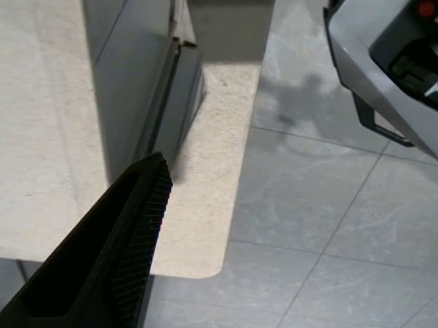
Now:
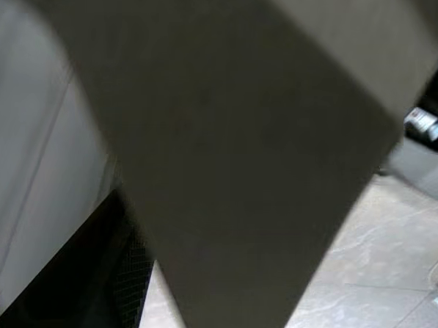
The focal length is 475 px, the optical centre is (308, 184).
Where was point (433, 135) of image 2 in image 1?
out of view
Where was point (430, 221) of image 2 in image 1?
out of view
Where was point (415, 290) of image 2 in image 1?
out of view
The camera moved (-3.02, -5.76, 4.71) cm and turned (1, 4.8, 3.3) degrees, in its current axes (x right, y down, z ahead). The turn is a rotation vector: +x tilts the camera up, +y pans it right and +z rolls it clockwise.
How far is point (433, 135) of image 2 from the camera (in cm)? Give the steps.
Same point in image 1: out of view, so can't triangulate
Depth ≈ 93.0 cm
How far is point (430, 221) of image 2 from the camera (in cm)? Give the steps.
Same point in image 1: out of view, so can't triangulate
Depth ≈ 150.4 cm
